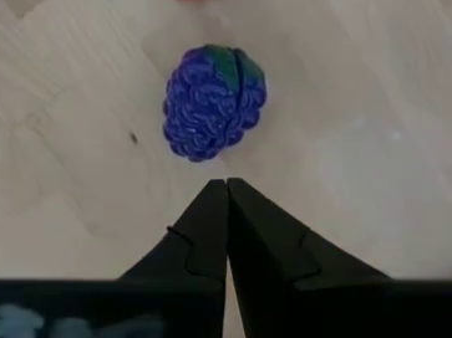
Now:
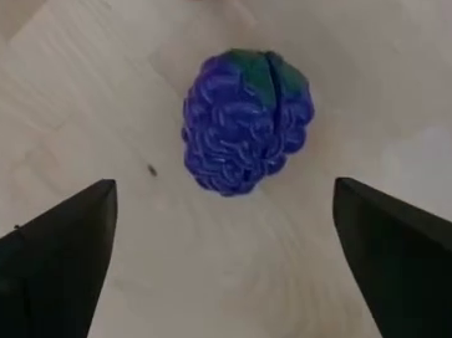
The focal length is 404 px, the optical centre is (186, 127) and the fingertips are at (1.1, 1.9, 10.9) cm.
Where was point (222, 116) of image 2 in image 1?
[197, 94]
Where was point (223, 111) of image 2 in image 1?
[198, 90]
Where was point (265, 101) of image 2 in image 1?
[231, 86]
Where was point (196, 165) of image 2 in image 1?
[172, 133]
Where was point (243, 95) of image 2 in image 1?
[214, 79]
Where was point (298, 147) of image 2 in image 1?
[253, 124]
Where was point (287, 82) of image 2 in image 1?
[248, 73]
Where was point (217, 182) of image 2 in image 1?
[188, 147]
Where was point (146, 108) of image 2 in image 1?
[134, 85]
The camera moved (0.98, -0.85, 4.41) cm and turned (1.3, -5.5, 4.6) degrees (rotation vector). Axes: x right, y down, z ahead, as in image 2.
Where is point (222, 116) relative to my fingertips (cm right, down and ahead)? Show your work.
Match in image 1: (197, 94)
Lens distortion: small
With the camera's turn undone = (197, 94) rotated by (-1.3, 5.5, -4.6) degrees = (234, 101)
Disparity in y = 101 − 116 = -15 px
Pixels from centre = 101 − 127 = -26 px
Depth = (focal length × move down − pixels from centre × move ahead) / disparity = (404 × (-0.85) − (-26) × 4.41) / (-15) = (-343.4 − (-114.66)) / (-15) = -228.74 / (-15) = 15.2 cm
Right of the camera = (x − centre x) × depth / focal length = (222 − 186) × 15.2 / 404 = 1.4 cm
Down from the camera = (y − centre y) × depth / focal length = (116 − 127) × 15.2 / 404 = -0.4 cm
From the fingertips = (right, down, depth) − fingertips = (1.4, -0.4, 15.2) − (1.1, 1.9, 10.9) = (0.3, -2.3, 4.3) cm
Between the fingers? no
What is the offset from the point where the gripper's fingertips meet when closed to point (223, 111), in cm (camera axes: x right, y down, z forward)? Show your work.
Match in image 1: (198, 90)
Lens distortion: small
With the camera's turn undone = (198, 90) rotated by (-1.3, 5.5, -4.6) degrees = (234, 97)
Disparity in y = 97 − 111 = -14 px
Pixels from centre = 97 − 127 = -30 px
Depth = (focal length × move down − pixels from centre × move ahead) / disparity = (404 × (-0.85) − (-30) × 4.41) / (-14) = (-343.4 − (-132.3)) / (-14) = -211.1 / (-14) = 15.1 cm
Right of the camera = (x − centre x) × depth / focal length = (223 − 186) × 15.1 / 404 = 1.4 cm
Down from the camera = (y − centre y) × depth / focal length = (111 − 127) × 15.1 / 404 = -0.6 cm
From the fingertips = (right, down, depth) − fingertips = (1.4, -0.6, 15.1) − (1.1, 1.9, 10.9) = (0.3, -2.5, 4.2) cm
Between the fingers? no
